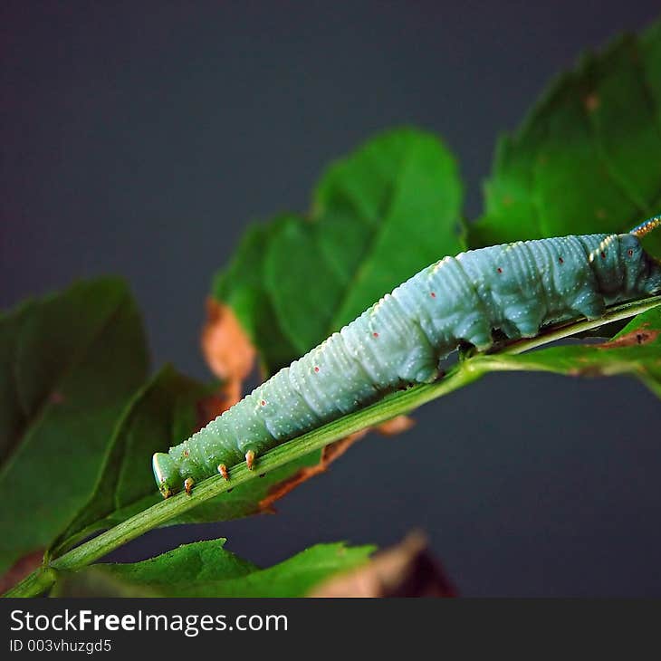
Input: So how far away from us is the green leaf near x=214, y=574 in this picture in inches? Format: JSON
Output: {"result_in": 5.5}
